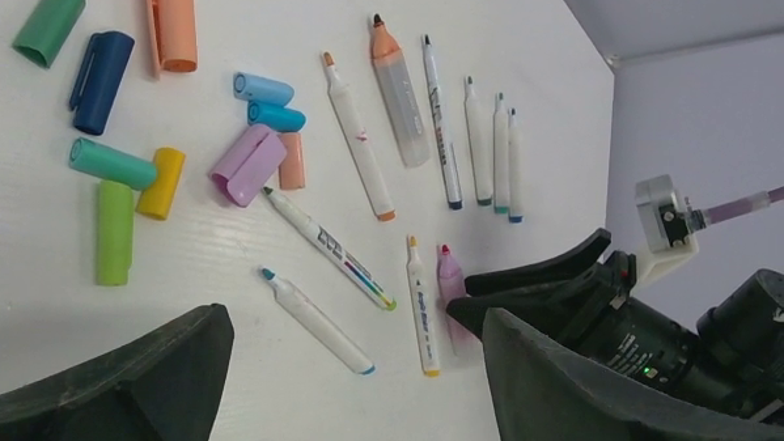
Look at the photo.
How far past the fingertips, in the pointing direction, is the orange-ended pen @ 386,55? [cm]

22.9 cm

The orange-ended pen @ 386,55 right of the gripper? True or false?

True

